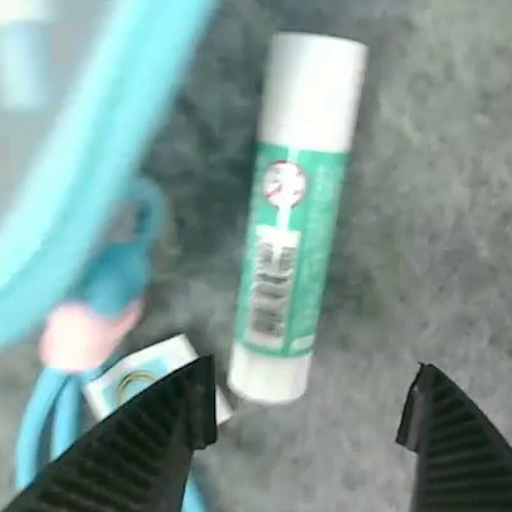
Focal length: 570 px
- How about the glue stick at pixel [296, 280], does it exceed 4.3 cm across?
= no
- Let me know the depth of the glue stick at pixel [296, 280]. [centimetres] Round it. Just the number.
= 13
